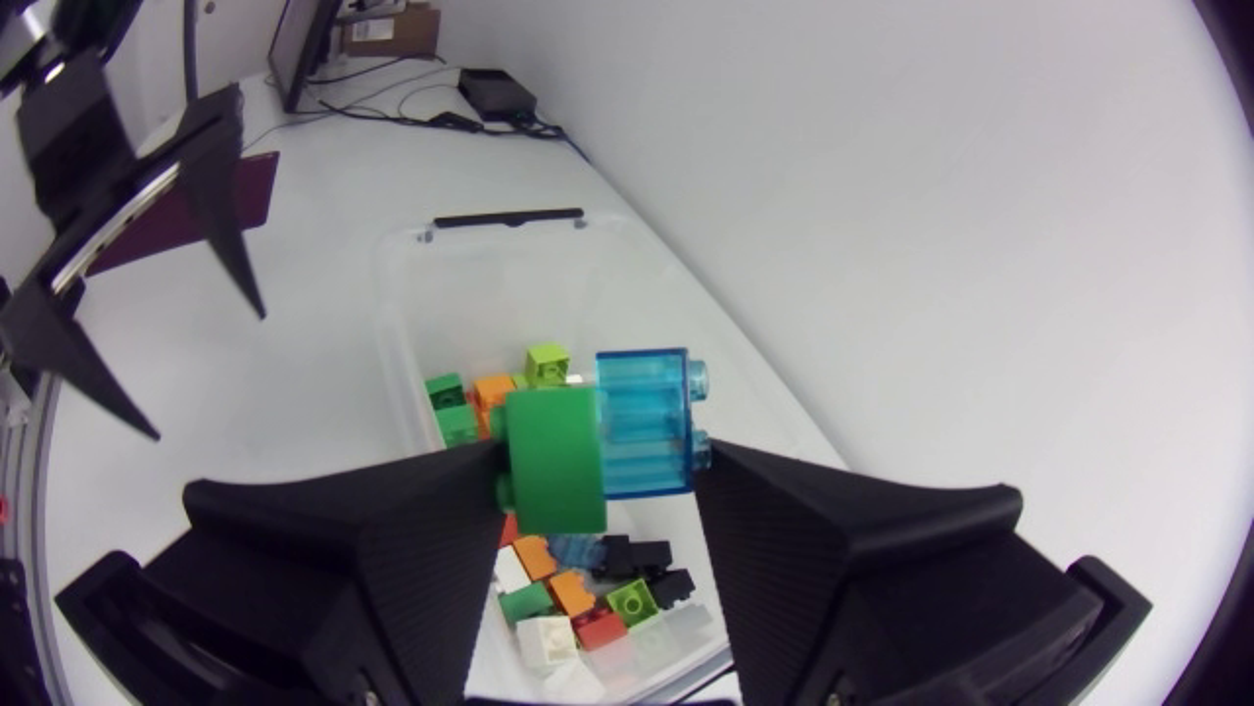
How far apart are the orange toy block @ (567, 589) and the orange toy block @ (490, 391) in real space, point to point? 16.8cm.
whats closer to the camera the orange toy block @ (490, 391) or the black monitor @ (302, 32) The orange toy block.
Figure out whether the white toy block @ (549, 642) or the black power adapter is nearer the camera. The white toy block.
